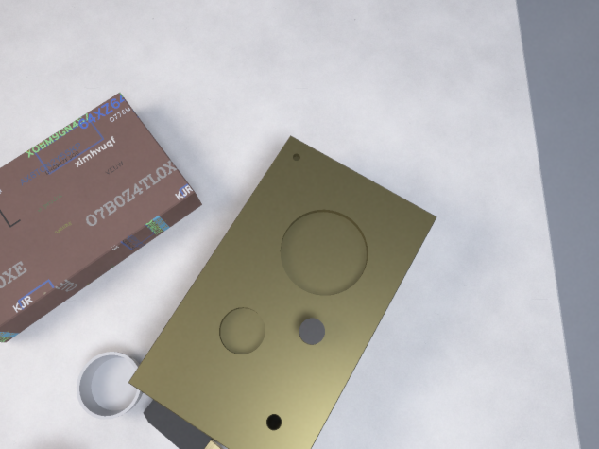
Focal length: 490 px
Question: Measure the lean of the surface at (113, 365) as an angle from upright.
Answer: 90°

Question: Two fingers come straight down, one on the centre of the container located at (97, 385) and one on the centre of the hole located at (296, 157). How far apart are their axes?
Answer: 17 centimetres

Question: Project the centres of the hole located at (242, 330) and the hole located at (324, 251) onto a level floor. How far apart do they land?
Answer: 6 centimetres

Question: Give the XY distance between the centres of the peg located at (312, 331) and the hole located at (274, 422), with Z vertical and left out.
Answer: 5 centimetres

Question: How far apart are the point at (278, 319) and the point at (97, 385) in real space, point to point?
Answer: 13 centimetres

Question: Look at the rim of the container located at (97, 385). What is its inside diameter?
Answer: 3 centimetres

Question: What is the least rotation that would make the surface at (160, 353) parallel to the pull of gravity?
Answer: 90°

